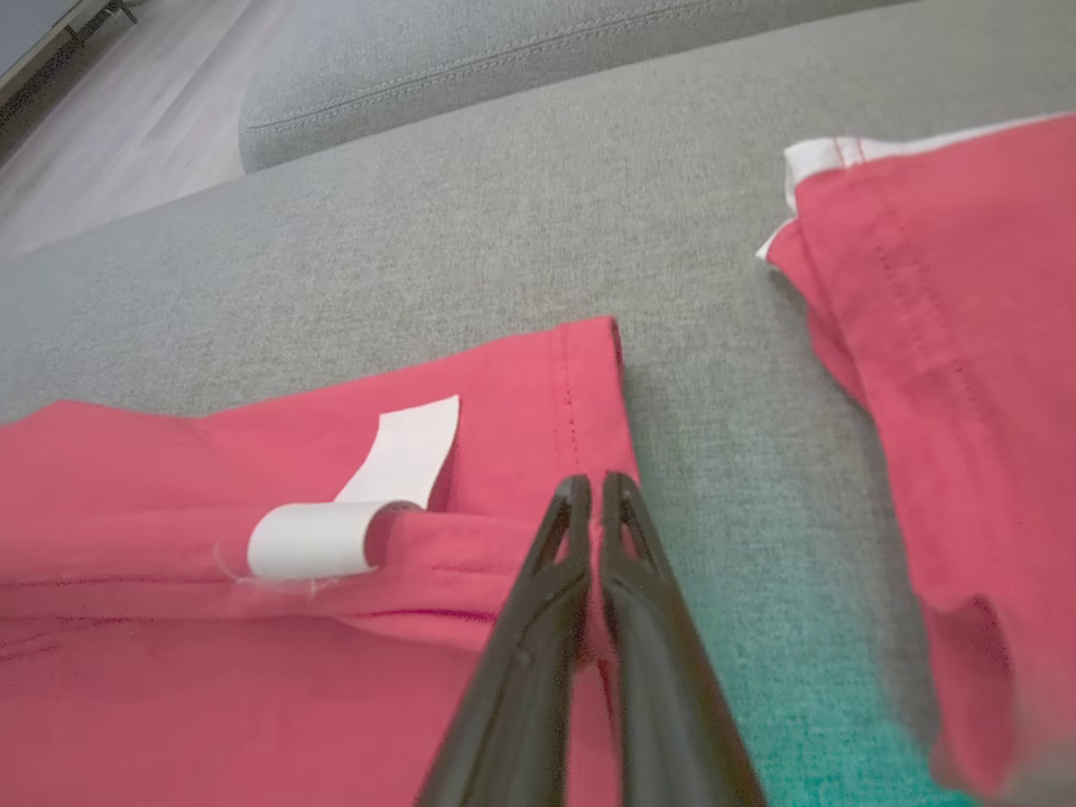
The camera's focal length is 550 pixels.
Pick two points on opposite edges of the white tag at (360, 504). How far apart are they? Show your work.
True size ≈ 5.2 cm
Edge pixels: (276, 578), (457, 421)
Size in the image = √((457 - 276)² + (578 - 421)²) = 240 px
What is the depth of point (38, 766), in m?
0.13
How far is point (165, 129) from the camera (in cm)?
140.4
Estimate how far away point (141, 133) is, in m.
1.44
